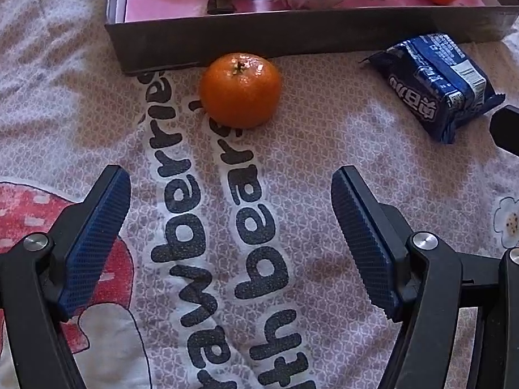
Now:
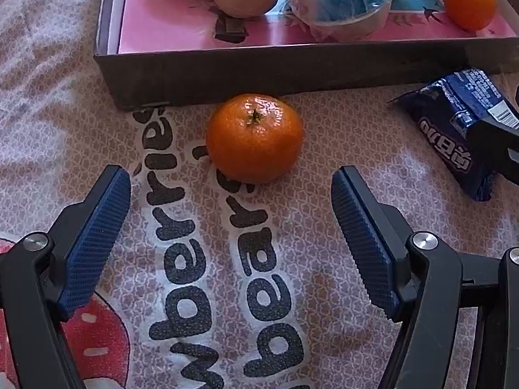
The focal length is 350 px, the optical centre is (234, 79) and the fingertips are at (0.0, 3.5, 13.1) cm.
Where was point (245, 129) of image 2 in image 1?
[232, 80]
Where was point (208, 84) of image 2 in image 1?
[202, 48]
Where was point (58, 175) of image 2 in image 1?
[73, 129]
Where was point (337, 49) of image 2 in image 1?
[312, 16]
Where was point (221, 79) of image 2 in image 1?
[212, 43]
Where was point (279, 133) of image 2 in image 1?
[261, 84]
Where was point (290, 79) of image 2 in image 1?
[272, 44]
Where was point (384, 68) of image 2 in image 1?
[356, 34]
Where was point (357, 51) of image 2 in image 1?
[331, 20]
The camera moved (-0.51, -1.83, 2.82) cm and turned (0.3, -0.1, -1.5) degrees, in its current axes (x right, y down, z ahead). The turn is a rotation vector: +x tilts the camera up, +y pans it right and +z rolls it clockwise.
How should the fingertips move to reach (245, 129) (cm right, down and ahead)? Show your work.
Same point in image 1: (232, 80)
Lens distortion: small
With the camera's turn undone = (232, 80) rotated by (-0.3, 0.1, 1.5) degrees = (233, 82)
Parallax in y = 82 - 129 = -47 px
Pixels from centre = 82 - 79 = 3 px
Depth = (focal length · move down - pixels from centre · move ahead) / parallax = (350 · (-1.83) - 3 · 2.82) / (-47) = (-640.5 - 8.46) / (-47) = -648.96 / (-47) = 13.8 cm
Right of the camera = (x - centre x) · depth / focal length = (245 - 234) · 13.8 / 350 = 0.4 cm
Down from the camera = (y - centre y) · depth / focal length = (129 - 79) · 13.8 / 350 = 2.0 cm
Offset = (right, down, depth) - fingertips = (0.4, 2.0, 13.8) - (0.0, 3.5, 13.1) = (0.4, -1.5, 0.7) cm
Would closing now pinch that exact spot? maybe
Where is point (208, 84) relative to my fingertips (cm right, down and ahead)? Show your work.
Same point in image 1: (202, 48)
Lens distortion: small
With the camera's turn undone = (202, 48) rotated by (-0.3, 0.1, 1.5) degrees = (203, 49)
Parallax in y = 49 - 84 = -35 px
Pixels from centre = 49 - 79 = -30 px
Depth = (focal length · move down - pixels from centre · move ahead) / parallax = (350 · (-1.83) - (-30) · 2.82) / (-35) = (-640.5 - (-84.6)) / (-35) = -555.9 / (-35) = 15.9 cm
Right of the camera = (x - centre x) · depth / focal length = (208 - 234) · 15.9 / 350 = -1.2 cm
Down from the camera = (y - centre y) · depth / focal length = (84 - 79) · 15.9 / 350 = 0.2 cm
Offset = (right, down, depth) - fingertips = (-1.2, 0.2, 15.9) - (0.0, 3.5, 13.1) = (-1.2, -3.3, 2.8) cm
Would closing now pinch that exact spot? no
